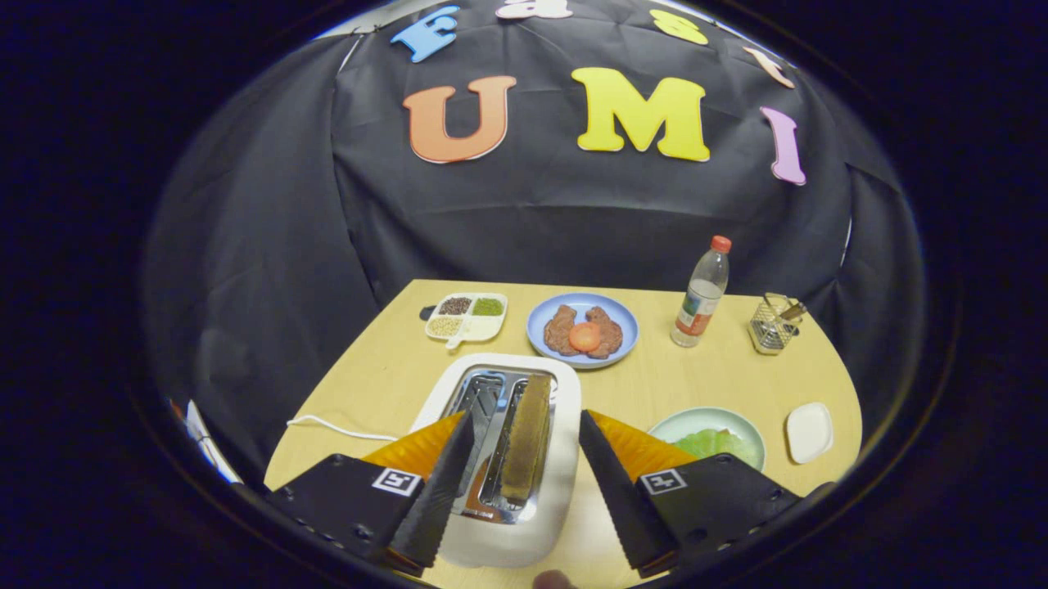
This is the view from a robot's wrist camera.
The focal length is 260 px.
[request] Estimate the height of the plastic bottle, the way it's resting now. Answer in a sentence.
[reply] Its top is 23.1 centimetres up.
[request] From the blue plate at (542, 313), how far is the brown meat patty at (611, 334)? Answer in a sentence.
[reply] My estimate is 14.8 centimetres.
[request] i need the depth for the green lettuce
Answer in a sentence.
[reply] It's about 22.7 centimetres away.
